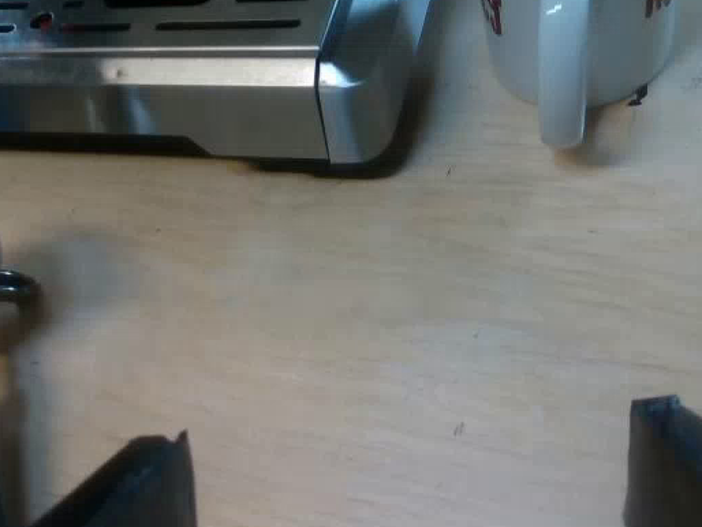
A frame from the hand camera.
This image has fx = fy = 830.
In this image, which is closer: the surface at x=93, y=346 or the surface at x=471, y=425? the surface at x=471, y=425
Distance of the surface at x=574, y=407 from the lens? about 0.288 m
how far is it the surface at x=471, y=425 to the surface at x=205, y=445 about 0.101 m
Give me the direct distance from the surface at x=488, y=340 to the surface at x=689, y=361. about 0.071 m
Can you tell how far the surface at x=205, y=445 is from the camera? about 0.316 m
